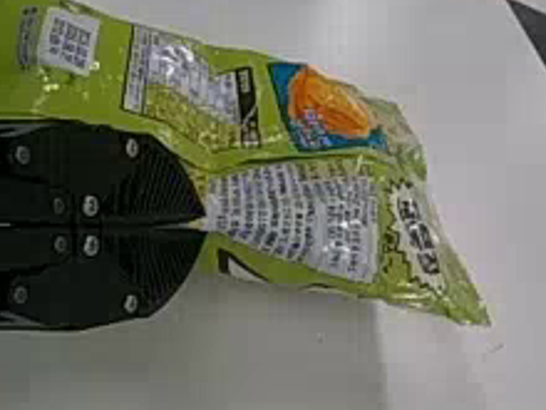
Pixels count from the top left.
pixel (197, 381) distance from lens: 22.8 centimeters.
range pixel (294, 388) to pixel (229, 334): 3.8 centimeters.
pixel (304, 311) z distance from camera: 26.4 centimeters.
